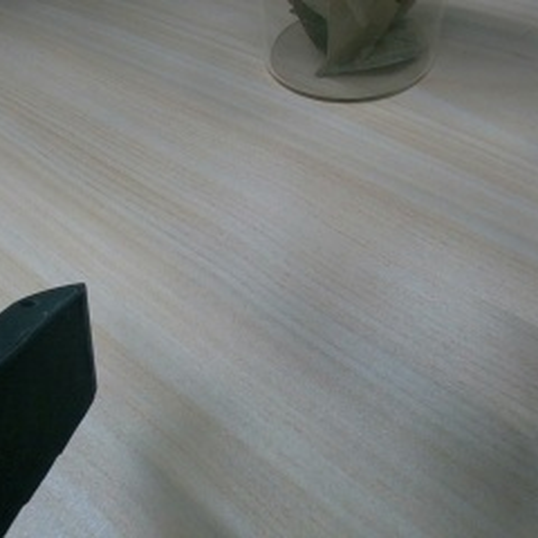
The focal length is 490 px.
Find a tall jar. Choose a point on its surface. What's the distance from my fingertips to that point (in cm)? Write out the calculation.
Where the fingertips would meet: pixel (315, 297), depth ≈ 11.2 cm
Tall jar: pixel (348, 48), depth ≈ 16.0 cm
Ahead = object depth − fingertip depth = 16.0 − 11.2 = 4.8 cm
Right of the fingertips ≈ 1.5 cm
Down from the fingertips ≈ -7.9 cm
Distance = √(ahead² + right² + down²) = √(4.8² + 1.5² + (-7.9)²) = 9.4 cm
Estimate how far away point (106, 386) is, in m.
0.117
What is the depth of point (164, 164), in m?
0.159
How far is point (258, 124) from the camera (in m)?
0.168
